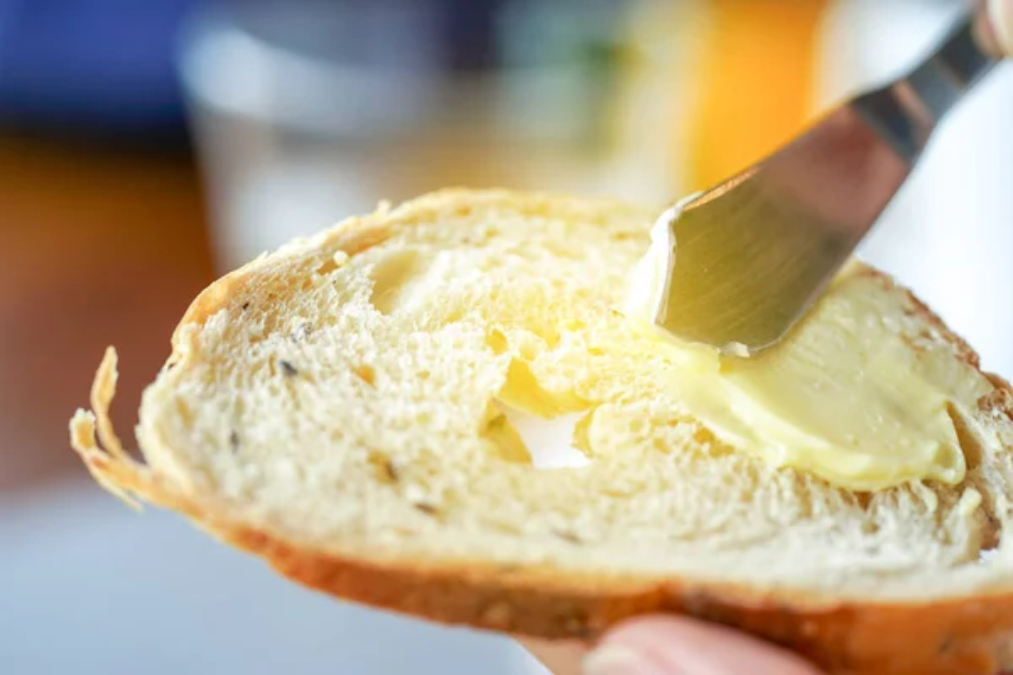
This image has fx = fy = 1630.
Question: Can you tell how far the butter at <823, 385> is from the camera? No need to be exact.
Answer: ~7 in

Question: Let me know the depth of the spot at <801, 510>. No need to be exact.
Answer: ~7 in

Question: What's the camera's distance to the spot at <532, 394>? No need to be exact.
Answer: ~7 in

